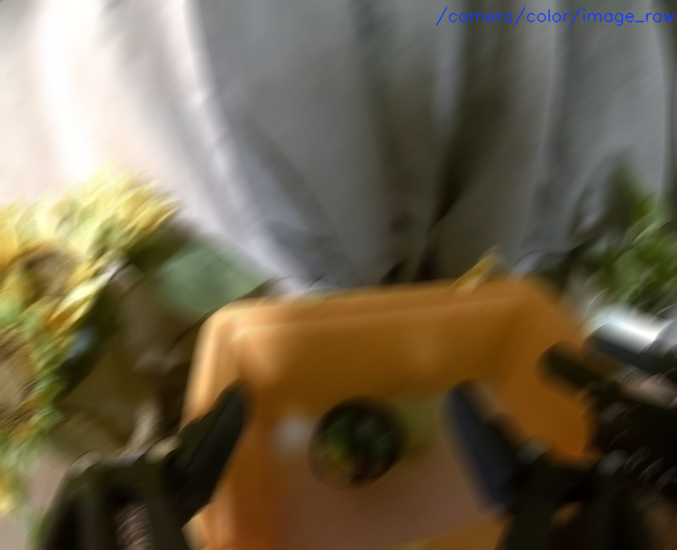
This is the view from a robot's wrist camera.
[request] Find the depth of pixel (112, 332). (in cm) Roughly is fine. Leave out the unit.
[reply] 17
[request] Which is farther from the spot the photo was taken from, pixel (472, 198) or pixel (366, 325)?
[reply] pixel (472, 198)
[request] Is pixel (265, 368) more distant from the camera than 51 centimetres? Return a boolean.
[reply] false
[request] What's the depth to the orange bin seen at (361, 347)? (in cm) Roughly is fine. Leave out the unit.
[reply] 24
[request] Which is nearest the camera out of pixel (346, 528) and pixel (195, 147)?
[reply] pixel (346, 528)
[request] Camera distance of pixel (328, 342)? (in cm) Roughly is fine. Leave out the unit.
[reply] 23
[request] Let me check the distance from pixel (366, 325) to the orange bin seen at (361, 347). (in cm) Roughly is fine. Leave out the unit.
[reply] 2
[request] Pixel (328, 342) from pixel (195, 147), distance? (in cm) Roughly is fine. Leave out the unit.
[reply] 22
